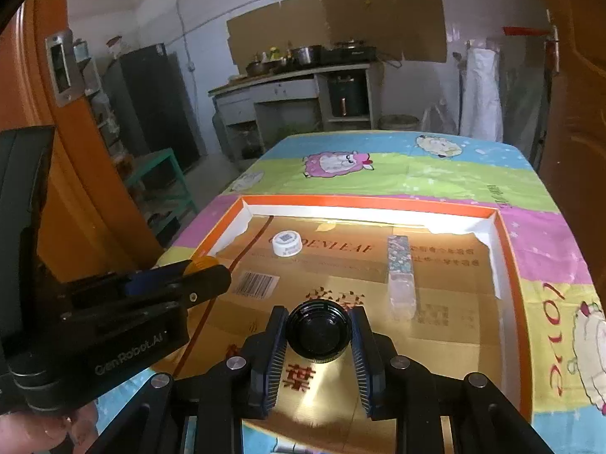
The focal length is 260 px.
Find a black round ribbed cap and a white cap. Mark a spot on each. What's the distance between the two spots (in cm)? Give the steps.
Black round ribbed cap: at (319, 327), depth: about 11.6 cm
White cap: at (287, 244), depth: about 25.3 cm
Gap in the image plane: about 5.1 cm
Depth gap = 25.3 - 11.6 = 13.7 cm
Distance = sqrt(gap in the image plane^2 + depth gap^2) = sqrt(5.1^2 + 13.7^2) = 14.6 cm
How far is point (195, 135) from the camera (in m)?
2.470
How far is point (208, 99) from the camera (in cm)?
217.8
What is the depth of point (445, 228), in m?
0.248
